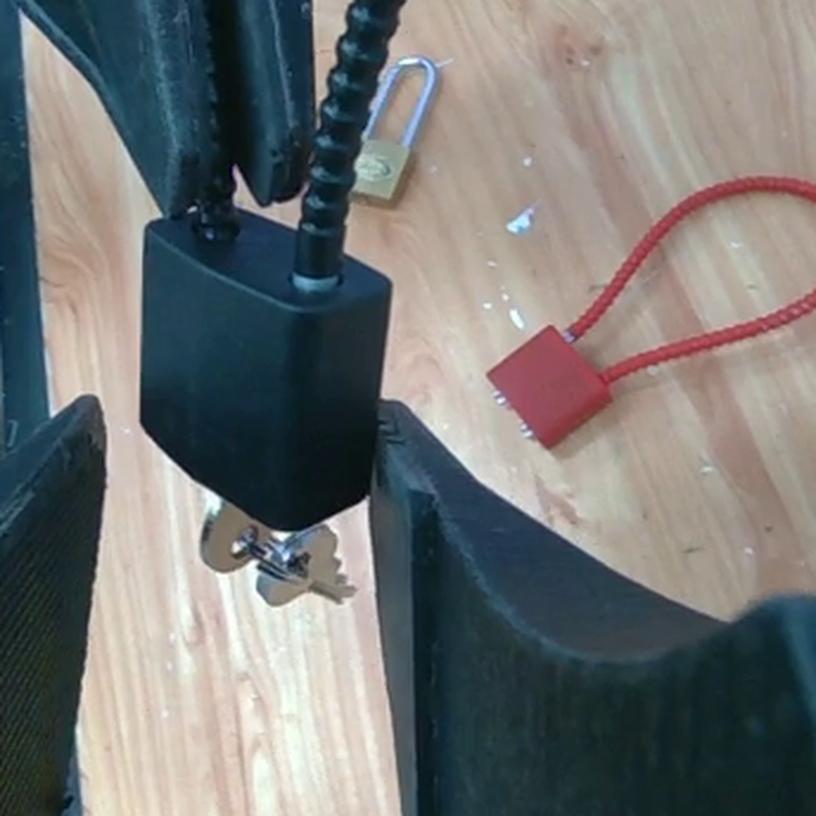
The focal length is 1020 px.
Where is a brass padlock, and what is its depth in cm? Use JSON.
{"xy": [385, 155], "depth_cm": 44.1}
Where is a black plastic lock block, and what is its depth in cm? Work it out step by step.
Pixel: (259, 366)
Endpoints: (252, 516), (271, 222)
Apparent size = sqrt((271 - 252)^2 + (516 - 222)^2) = 295 px
True size: about 3.7 cm
Depth = focal length * true size / apparent size = 1020 * 3.7 / 295 = 12.8 cm
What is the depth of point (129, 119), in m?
0.133
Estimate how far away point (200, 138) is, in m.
0.122
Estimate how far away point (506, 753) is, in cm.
6.5
